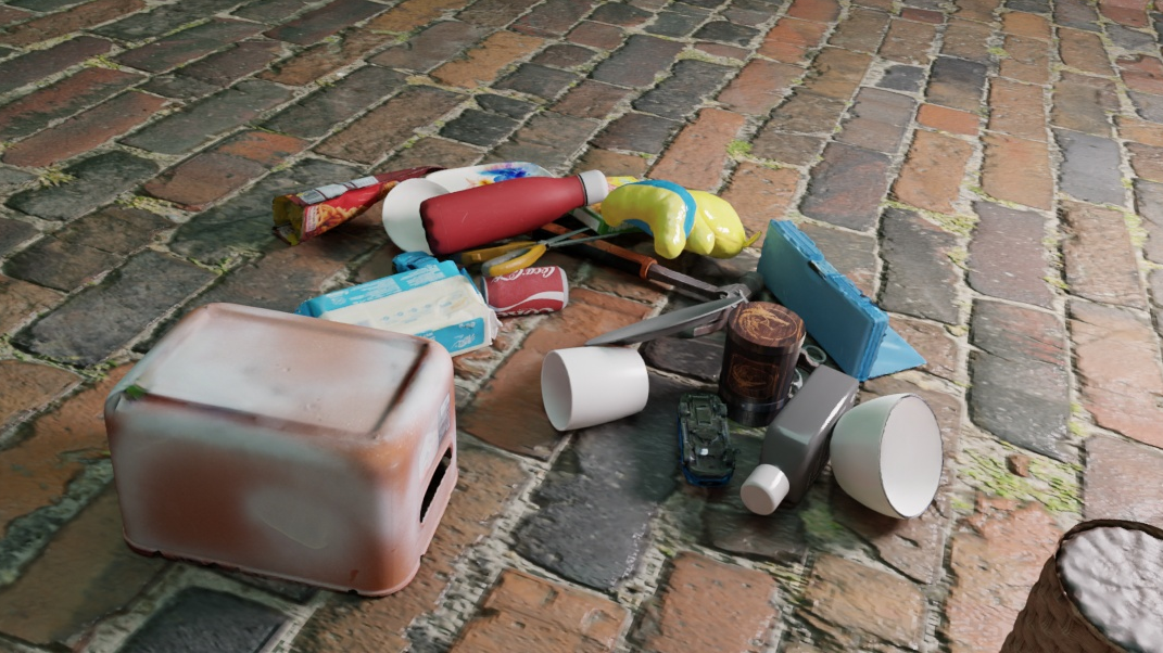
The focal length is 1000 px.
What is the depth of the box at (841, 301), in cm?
120.6
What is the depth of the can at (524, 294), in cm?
117.4
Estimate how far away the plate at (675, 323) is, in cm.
107.6
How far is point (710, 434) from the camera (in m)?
0.96
